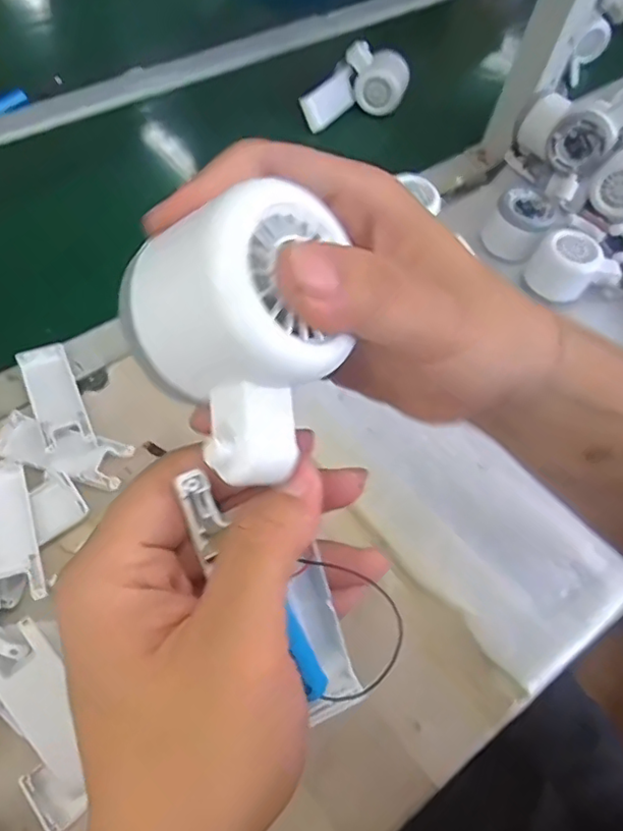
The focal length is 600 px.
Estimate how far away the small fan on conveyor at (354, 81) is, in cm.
73.8
